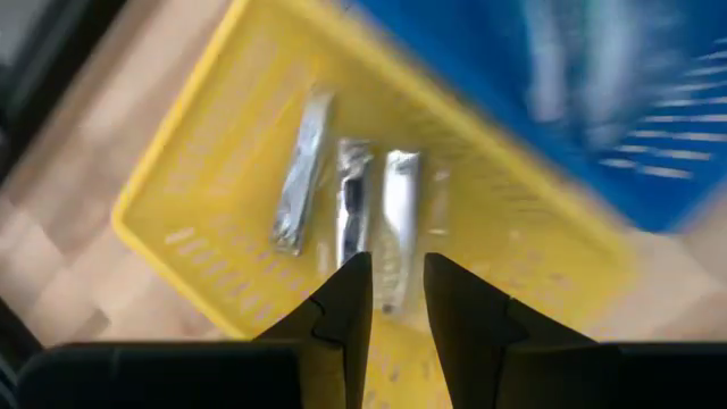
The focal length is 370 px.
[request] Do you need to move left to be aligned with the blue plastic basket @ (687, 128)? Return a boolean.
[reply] False
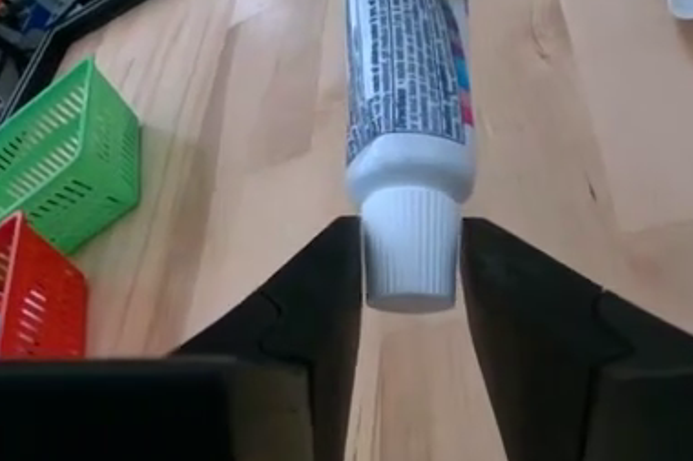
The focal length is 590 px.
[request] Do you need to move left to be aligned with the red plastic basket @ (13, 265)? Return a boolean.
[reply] True
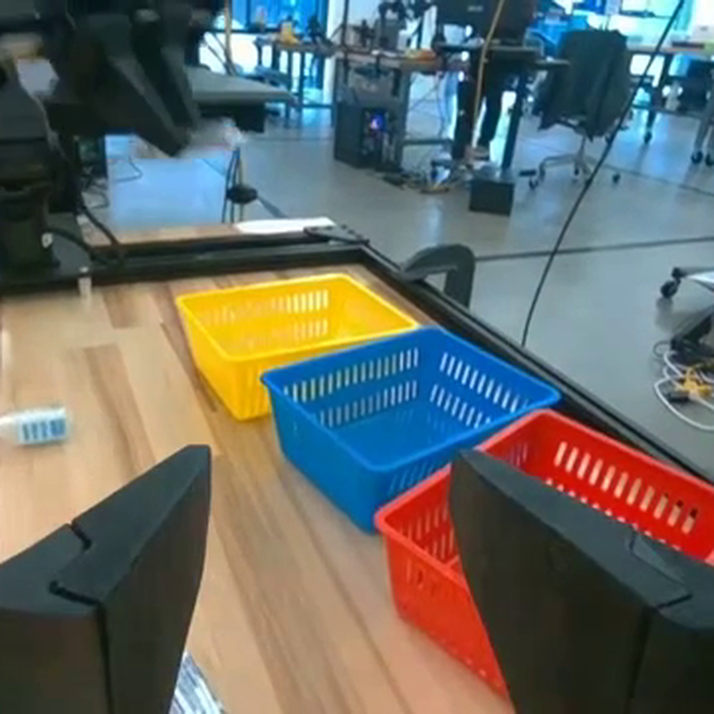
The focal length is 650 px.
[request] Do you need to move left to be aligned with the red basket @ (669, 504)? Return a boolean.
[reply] False
